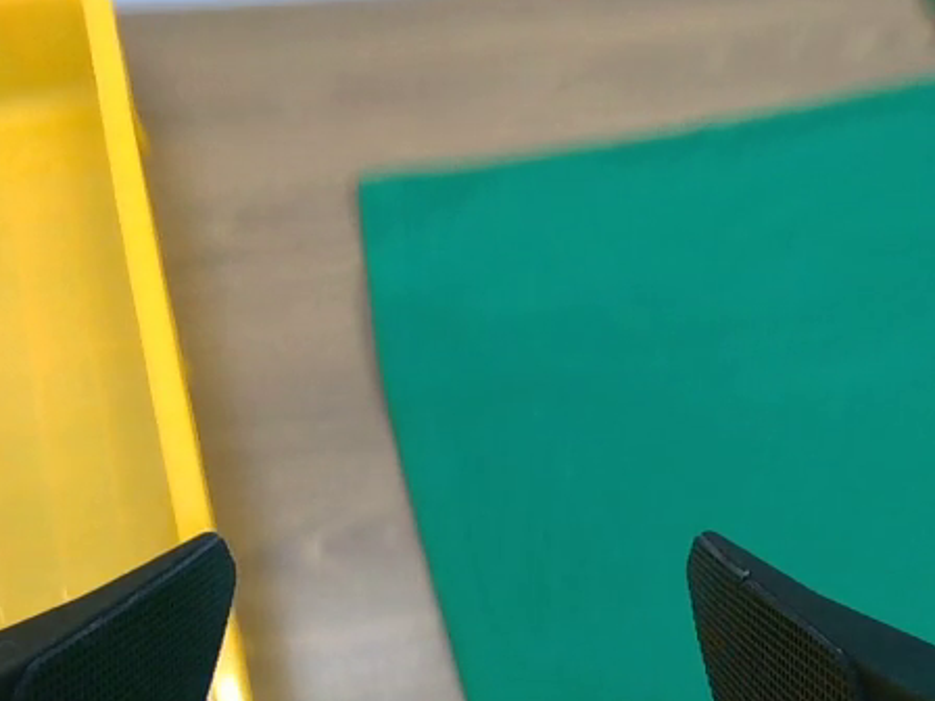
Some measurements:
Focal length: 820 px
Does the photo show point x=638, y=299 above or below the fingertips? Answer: Point x=638, y=299 appears above the fingertips in the photo.
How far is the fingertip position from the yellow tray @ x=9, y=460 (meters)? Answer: Around 0.279 m, I'd say.
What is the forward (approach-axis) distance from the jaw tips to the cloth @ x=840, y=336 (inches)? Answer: 8.4 in.
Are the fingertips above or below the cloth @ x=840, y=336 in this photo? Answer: In the photo, the fingertips are below the cloth @ x=840, y=336.
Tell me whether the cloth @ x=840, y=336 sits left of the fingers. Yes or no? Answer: no
